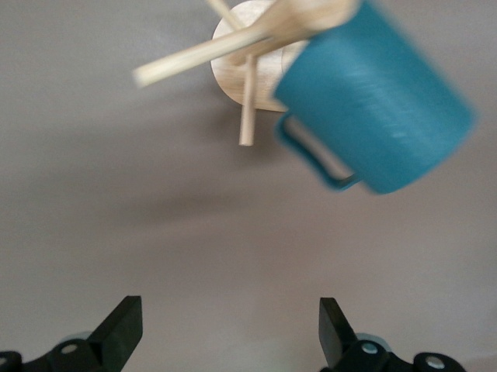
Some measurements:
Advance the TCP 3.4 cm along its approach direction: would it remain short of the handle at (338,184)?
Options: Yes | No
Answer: Yes
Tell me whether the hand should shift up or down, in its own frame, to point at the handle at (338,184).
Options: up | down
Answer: up
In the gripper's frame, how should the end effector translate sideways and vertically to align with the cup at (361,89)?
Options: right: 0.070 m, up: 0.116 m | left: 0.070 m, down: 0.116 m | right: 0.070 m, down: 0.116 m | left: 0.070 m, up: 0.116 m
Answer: right: 0.070 m, up: 0.116 m
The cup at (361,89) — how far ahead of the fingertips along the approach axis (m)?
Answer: 0.007 m
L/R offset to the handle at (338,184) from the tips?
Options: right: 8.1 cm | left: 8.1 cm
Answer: right: 8.1 cm
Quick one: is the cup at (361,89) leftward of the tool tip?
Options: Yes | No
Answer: No
